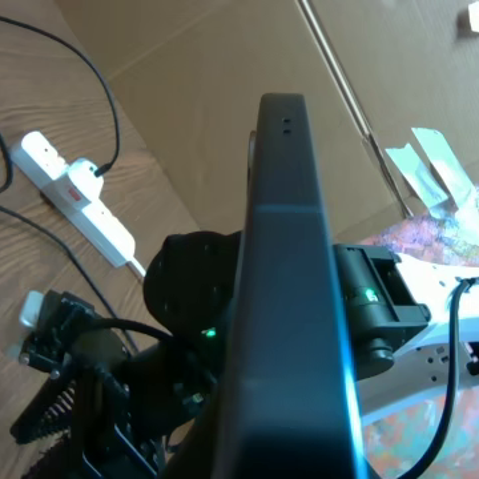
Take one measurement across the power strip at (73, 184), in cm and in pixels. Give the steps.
True size ≈ 20.1 cm
Edges: (26, 136), (135, 247)
Size in the image = √((135 - 26)² + (247 - 136)²) = 156 px
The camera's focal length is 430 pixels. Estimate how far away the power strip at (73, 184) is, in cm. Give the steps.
Distance = focal length · true size / size in the image = 430 · 20.1 / 156 = 55.4 cm
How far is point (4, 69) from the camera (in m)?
0.59
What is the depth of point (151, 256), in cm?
73.0
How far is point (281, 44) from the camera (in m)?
0.89
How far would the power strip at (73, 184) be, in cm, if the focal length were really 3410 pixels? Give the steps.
Distance = focal length · true size / size in the image = 3410 · 20.1 / 156 = 439.4 cm
